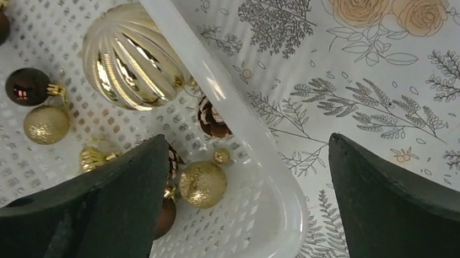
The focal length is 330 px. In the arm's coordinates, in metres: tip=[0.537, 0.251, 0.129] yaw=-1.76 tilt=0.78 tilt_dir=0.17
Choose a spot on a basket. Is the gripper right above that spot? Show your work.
Basket: at (219, 249)
Going straight down, the gripper lands at: (254, 137)
Gap right in the picture: about -0.032 m
Gap up in the picture: about -0.083 m
Picture right, in the arm's axes = (cos(yaw), sin(yaw)) = (cos(-1.76), sin(-1.76)) = (-0.188, -0.982)
Picture up, in the arm's axes = (-sin(yaw), cos(yaw)) = (0.982, -0.188)
Move = gap right * picture right + gap up * picture up = -0.032 * (-0.188, -0.982) + (-0.083) * (0.982, -0.188) = (-0.075, 0.047) m
New position = tip + move = (0.537, 0.251) + (-0.075, 0.047) = (0.462, 0.298) m
Distance to move = sqrt((-0.075)^2 + 0.047^2) = 0.089 m
Lined up (within 0.02 m)? 0.089 >= 0.02, so no
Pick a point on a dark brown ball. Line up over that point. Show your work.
Dark brown ball: at (167, 217)
Going straight down, the gripper lands at: (254, 137)
Gap right in the picture: about -0.102 m
Gap up in the picture: about -0.097 m
Picture right, in the arm's axes = (cos(yaw), sin(yaw)) = (cos(-1.76), sin(-1.76)) = (-0.188, -0.982)
Picture up, in the arm's axes = (-sin(yaw), cos(yaw)) = (0.982, -0.188)
Move = gap right * picture right + gap up * picture up = -0.102 * (-0.188, -0.982) + (-0.097) * (0.982, -0.188) = (-0.076, 0.118) m
New position = tip + move = (0.537, 0.251) + (-0.076, 0.118) = (0.461, 0.369) m
Distance to move = sqrt((-0.076)^2 + 0.118^2) = 0.140 m
Lined up already (within 0.02 m)? 0.140 >= 0.02, so no
